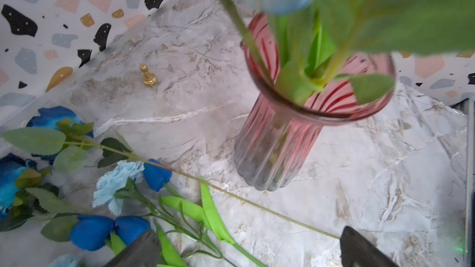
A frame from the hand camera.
Query: To approach the pale blue carnation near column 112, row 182 from its side facing toward the gripper, should you come in from the left or right, in the camera's view?
Result: Right
Query: Nudging the pale blue carnation sideways with fingers on its right side in the camera's view: away from the gripper or toward the gripper?
Result: Away from the gripper
Query: A gripper sweeps horizontally across the image from the right edge to the left edge. Which does it pass first, the red vase or the leaf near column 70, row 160?
Result: The red vase
Query: If the aim is to nudge the red vase so it ends up nearer the leaf, should the gripper contact the red vase on its right or left side from the camera's perspective?
Result: Right
